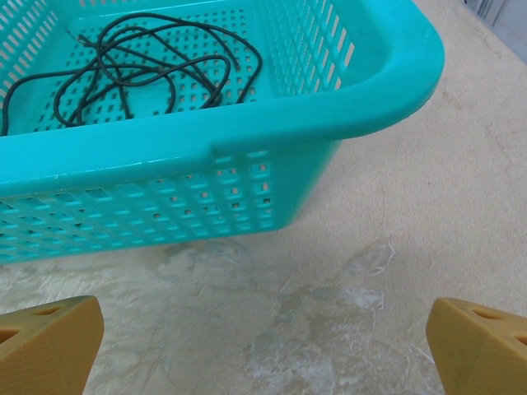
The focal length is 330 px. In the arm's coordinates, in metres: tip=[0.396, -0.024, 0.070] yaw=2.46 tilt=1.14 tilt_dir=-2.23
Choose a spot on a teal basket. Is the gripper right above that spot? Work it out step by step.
Teal basket: pixel (112, 183)
Going straight down, the gripper lands at: (272, 357)
Gap right in the image: about -0.032 m
Gap up in the image: about 0.015 m
Image right, in the arm's axes = (cos(yaw), sin(yaw)) = (cos(2.46), sin(2.46)) = (-0.777, 0.630)
Image up, in the arm's axes = (-sin(yaw), cos(yaw)) = (-0.630, -0.777)
Move = gap right * image right + gap up * image up = -0.032 * (-0.777, 0.630) + 0.015 * (-0.630, -0.777) = (0.015, -0.032) m
Goal = tip + move = (0.396, -0.024) + (0.015, -0.032) = (0.411, -0.056) m
Distance to move = sqrt(0.015^2 + (-0.032)^2) = 0.035 m
Lined up (within 0.02 m)? 0.035 >= 0.02, so no
